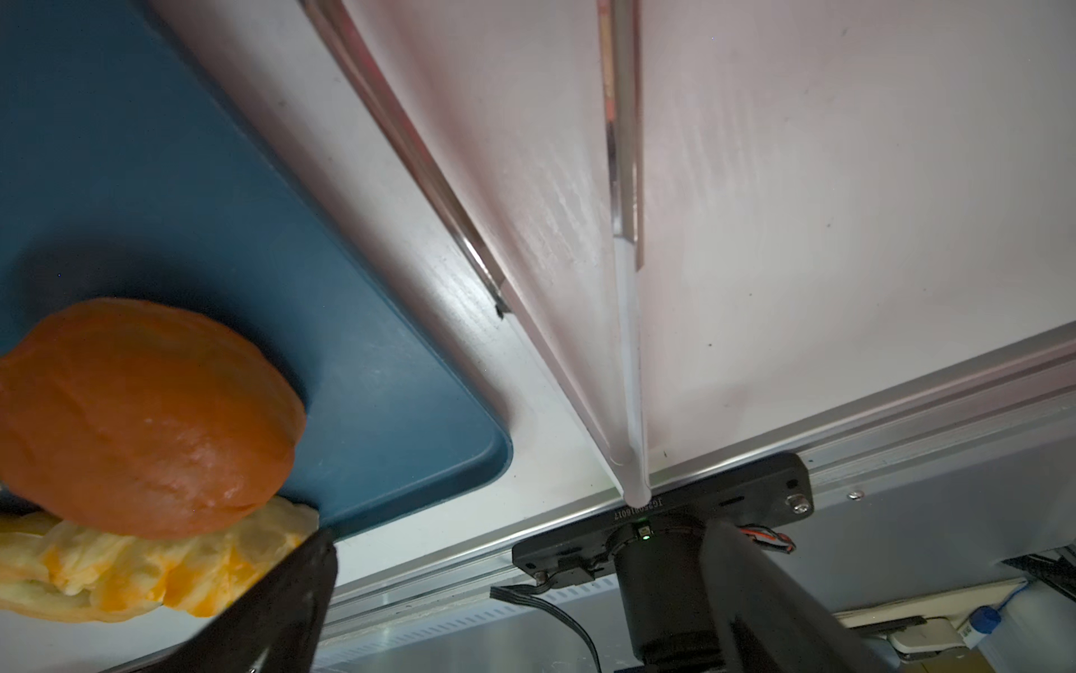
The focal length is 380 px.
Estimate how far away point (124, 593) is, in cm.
17.6
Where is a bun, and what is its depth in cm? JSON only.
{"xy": [147, 419], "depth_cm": 11.5}
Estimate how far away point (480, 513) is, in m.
0.255
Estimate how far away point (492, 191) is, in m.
0.124
